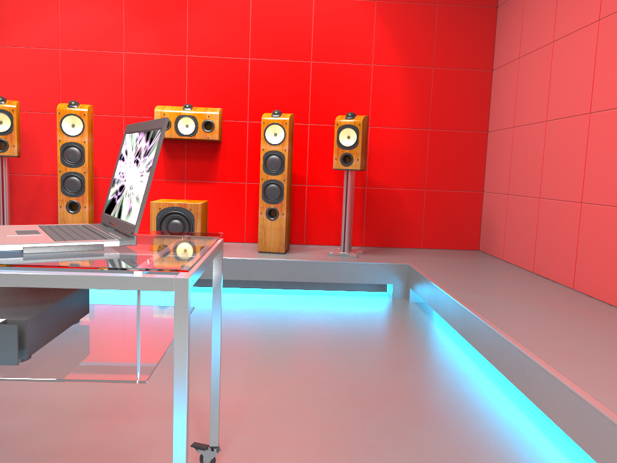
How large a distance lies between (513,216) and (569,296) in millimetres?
1130

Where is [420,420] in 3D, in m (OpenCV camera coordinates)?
(0.40, 0.68, 1.91)

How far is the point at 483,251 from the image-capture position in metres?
4.47

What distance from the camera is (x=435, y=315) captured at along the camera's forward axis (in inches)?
132

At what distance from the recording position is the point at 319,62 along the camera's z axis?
4336mm

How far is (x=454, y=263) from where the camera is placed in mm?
3864

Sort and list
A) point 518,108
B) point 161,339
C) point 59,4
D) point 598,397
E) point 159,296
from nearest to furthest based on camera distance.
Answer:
1. point 161,339
2. point 598,397
3. point 159,296
4. point 518,108
5. point 59,4

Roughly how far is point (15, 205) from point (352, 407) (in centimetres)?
358

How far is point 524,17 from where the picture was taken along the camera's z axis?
385cm

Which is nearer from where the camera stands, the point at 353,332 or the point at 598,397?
the point at 598,397

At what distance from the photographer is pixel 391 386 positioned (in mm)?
2214

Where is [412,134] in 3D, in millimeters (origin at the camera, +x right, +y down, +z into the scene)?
(863, -803, 4436)

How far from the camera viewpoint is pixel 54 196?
4.36 m

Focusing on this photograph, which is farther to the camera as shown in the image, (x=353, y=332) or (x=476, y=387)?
(x=353, y=332)

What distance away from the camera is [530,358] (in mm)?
1885

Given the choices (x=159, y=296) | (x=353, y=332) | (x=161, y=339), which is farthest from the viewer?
(x=159, y=296)

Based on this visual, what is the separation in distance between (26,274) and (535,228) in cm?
332

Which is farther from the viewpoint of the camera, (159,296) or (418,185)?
(418,185)

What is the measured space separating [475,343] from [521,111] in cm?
212

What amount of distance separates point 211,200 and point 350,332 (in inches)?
78.2

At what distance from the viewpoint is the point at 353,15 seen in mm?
4305

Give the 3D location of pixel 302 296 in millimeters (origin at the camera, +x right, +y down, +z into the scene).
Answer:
(-40, 454, 3714)

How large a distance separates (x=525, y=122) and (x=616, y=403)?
105 inches
